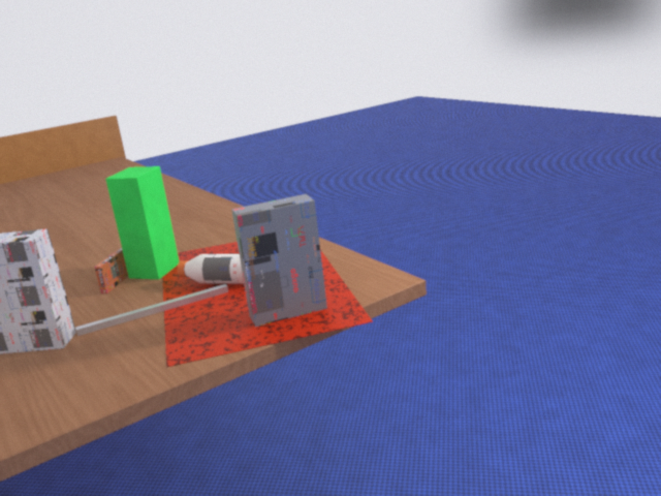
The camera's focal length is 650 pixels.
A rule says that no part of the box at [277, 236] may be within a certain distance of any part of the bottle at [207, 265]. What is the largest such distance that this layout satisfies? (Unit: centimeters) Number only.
10.7
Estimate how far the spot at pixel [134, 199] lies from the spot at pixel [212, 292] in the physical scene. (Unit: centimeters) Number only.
22.1
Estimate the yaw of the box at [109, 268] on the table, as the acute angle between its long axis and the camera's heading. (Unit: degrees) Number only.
15
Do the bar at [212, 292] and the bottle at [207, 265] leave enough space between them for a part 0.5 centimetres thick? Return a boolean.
True
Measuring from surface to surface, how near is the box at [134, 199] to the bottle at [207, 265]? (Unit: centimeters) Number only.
5.4
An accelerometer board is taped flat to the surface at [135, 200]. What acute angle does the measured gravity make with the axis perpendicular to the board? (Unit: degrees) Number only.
89
